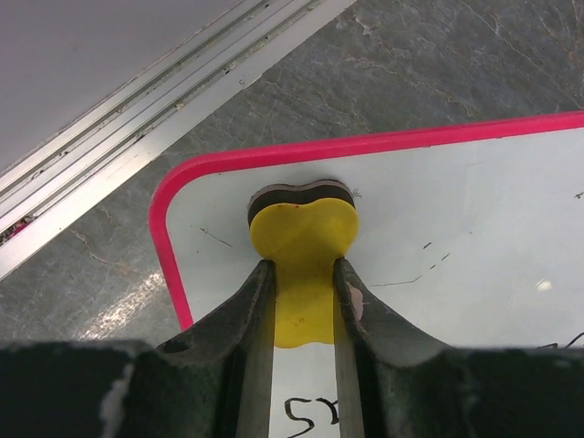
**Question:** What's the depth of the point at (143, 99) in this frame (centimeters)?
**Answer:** 35.4 centimeters.

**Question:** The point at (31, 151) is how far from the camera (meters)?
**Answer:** The depth is 0.346 meters.

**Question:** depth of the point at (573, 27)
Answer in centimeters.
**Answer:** Maybe 39.5 centimeters.

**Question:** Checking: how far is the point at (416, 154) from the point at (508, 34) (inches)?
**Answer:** Estimated: 13.0 inches.

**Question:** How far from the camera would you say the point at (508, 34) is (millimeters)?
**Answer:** Roughly 383 millimeters.

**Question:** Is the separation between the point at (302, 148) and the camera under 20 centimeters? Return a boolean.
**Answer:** True

